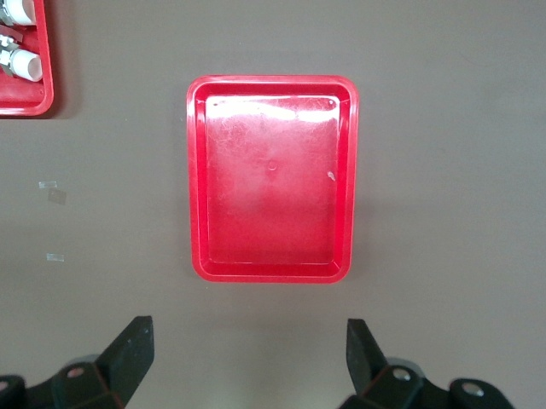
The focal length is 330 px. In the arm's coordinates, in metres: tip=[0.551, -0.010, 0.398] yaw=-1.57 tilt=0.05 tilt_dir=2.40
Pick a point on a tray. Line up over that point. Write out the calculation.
Tray: pixel (271, 138)
Going straight down, the gripper lands at: (273, 205)
Gap right in the picture ≈ -0.002 m
Gap up in the picture ≈ 0.112 m
Picture right, in the arm's axes = (cos(yaw), sin(yaw)) = (cos(-1.57), sin(-1.57)) = (0.001, -1.000)
Picture up, in the arm's axes = (-sin(yaw), cos(yaw)) = (1.000, 0.001)
Move = gap right * picture right + gap up * picture up = -0.002 * (0.001, -1.000) + 0.112 * (1.000, 0.001) = (0.112, 0.002) m
Target = tip + move = (0.551, -0.010) + (0.112, 0.002) = (0.663, -0.008) m
Length of the move = sqrt(0.112^2 + 0.002^2) = 0.112 m
Lined up already (within 0.02 m)? 0.112 >= 0.02, so no
